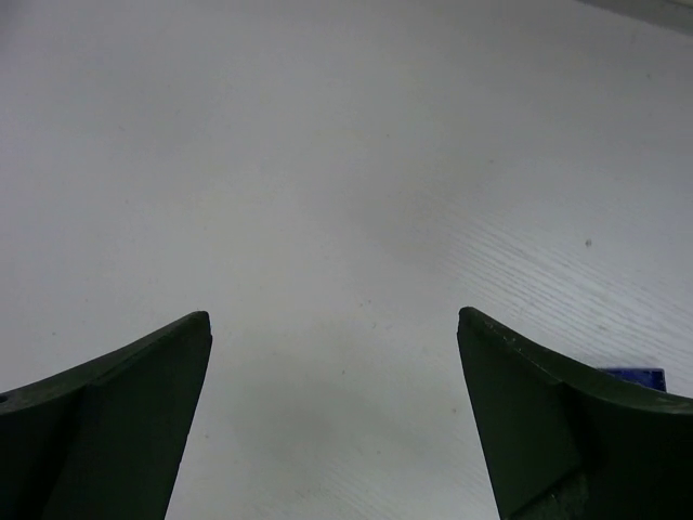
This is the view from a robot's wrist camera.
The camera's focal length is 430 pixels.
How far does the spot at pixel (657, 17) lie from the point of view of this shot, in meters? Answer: 0.315 meters.
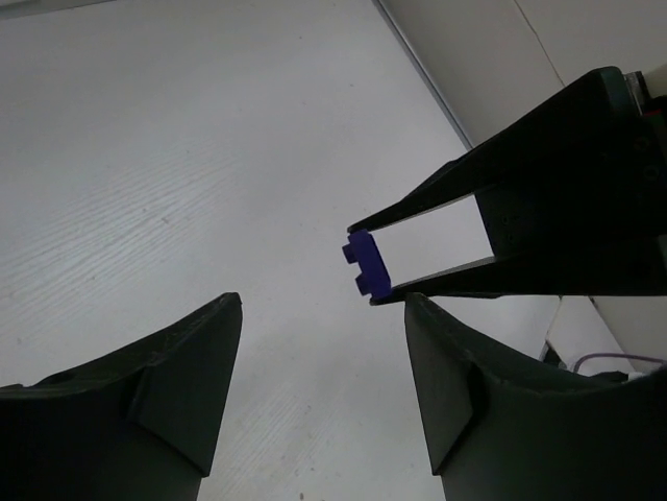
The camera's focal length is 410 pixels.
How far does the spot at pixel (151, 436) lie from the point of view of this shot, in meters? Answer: 0.080 meters.
